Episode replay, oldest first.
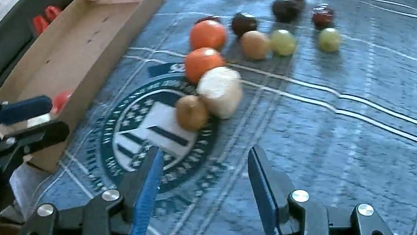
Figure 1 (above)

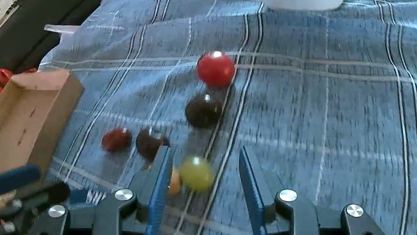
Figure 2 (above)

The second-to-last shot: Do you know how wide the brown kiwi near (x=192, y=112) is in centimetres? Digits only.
2.5
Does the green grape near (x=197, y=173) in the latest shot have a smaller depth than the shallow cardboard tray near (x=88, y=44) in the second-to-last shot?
yes
